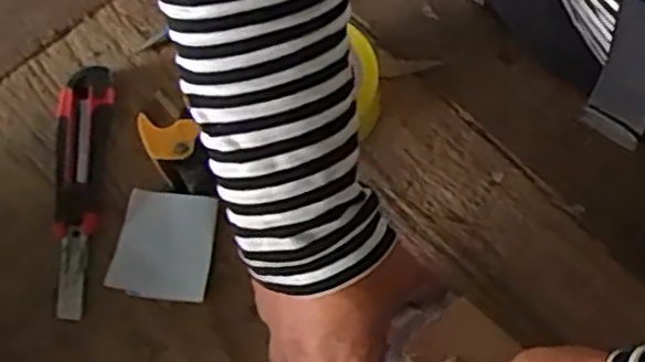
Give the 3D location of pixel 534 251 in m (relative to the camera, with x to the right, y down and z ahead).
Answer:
(0.160, 0.053, 0.552)

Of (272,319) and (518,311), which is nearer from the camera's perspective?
(272,319)

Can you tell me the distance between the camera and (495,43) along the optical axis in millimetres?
610

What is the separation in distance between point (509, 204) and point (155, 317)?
0.898ft

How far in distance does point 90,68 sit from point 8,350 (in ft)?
0.73

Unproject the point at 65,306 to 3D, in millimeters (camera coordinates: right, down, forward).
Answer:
(-181, 90, 557)

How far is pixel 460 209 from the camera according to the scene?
0.57 m

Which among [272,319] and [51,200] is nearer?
[272,319]

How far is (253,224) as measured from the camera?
367 millimetres

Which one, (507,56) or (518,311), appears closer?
(518,311)

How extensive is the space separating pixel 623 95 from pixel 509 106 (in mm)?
279

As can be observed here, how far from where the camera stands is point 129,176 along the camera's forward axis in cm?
59.7

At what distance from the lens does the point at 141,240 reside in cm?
56.9

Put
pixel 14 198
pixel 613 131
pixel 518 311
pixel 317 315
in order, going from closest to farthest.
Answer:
pixel 613 131 < pixel 317 315 < pixel 518 311 < pixel 14 198

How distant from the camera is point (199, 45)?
341 mm

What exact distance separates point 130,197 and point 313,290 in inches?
9.86

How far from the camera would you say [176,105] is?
0.63 meters

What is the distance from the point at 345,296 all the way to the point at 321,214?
0.05 m

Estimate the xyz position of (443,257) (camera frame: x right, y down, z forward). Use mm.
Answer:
(91, 57, 555)

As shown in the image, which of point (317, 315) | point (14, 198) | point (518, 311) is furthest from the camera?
point (14, 198)

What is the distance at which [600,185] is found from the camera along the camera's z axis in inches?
22.14

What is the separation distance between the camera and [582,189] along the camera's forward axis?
22.21 inches

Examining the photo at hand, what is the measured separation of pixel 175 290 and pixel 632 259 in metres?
0.34
